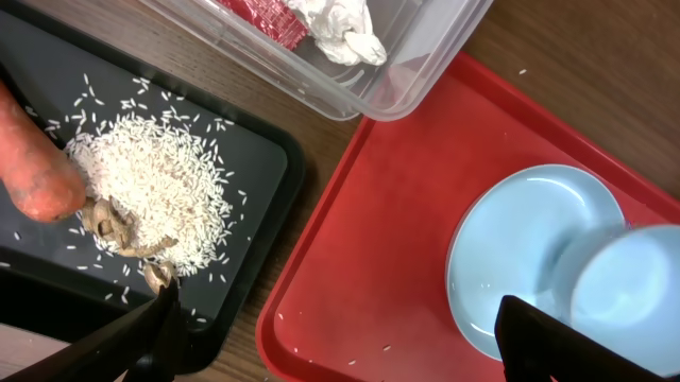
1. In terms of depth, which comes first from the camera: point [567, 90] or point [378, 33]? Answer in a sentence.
Of point [567, 90] and point [378, 33], the lower depth value goes to point [378, 33].
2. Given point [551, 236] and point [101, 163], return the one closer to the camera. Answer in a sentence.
Weighing point [551, 236] against point [101, 163] for camera distance, the nearer is point [101, 163].
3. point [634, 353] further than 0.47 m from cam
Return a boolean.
false
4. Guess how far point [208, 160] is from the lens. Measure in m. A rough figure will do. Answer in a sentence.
In this image, the depth of point [208, 160] is roughly 0.26 m.
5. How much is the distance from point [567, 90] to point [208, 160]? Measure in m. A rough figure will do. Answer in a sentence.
The distance of point [567, 90] from point [208, 160] is about 0.32 m.
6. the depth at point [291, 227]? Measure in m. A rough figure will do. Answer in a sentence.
Point [291, 227] sits 0.28 m from the camera.
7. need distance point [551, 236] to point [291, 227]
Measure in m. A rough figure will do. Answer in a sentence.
Point [551, 236] and point [291, 227] are 0.24 m apart.
